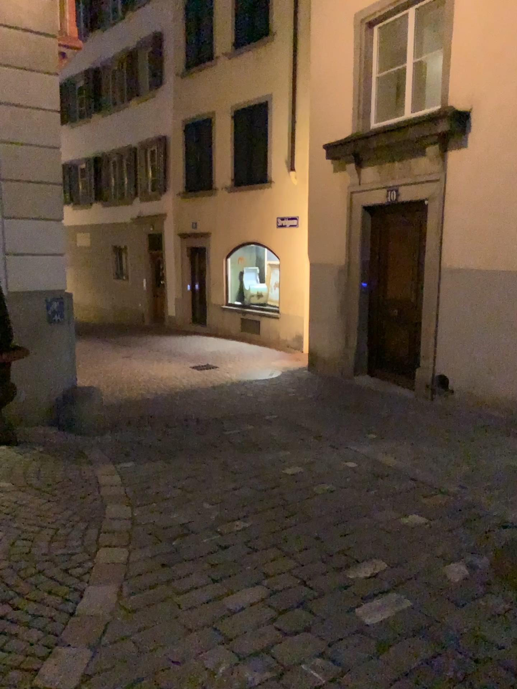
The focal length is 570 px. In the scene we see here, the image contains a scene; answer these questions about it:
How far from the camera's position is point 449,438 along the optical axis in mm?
4949

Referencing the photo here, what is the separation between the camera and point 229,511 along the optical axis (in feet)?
11.4

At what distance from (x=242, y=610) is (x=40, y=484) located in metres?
1.95

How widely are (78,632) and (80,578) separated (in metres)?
0.42

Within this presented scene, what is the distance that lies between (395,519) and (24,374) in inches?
126

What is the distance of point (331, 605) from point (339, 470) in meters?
1.80

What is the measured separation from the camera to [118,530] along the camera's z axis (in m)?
3.17

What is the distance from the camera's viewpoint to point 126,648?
214cm

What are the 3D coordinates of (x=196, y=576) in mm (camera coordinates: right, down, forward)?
(-286, 1124, 2686)

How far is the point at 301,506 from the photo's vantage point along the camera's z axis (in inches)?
140

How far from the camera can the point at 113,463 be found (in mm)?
4371

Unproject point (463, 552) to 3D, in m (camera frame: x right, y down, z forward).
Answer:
(1.05, 1.10, 2.93)

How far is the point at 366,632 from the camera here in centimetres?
223

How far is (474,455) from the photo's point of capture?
453 centimetres

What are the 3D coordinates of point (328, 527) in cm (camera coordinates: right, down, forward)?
(40, 107, 322)

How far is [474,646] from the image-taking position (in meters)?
2.15
